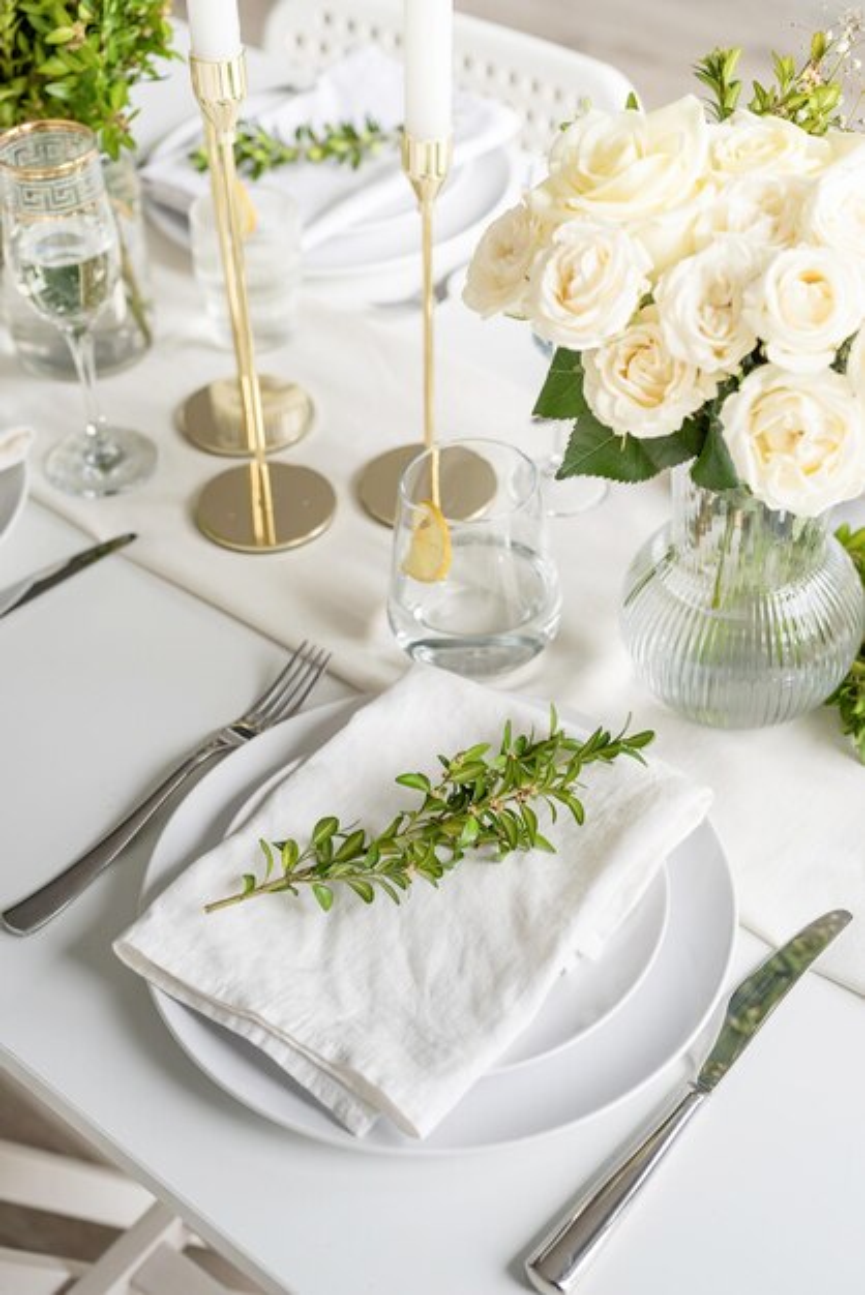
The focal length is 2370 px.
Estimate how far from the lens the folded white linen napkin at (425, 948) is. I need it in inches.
39.9 inches.
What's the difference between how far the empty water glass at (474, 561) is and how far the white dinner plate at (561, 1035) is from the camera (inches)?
7.4 inches.
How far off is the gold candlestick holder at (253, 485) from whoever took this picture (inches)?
52.2 inches.
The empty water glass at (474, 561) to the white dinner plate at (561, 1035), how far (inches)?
11.0 inches.
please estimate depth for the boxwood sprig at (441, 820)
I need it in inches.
40.8 inches.
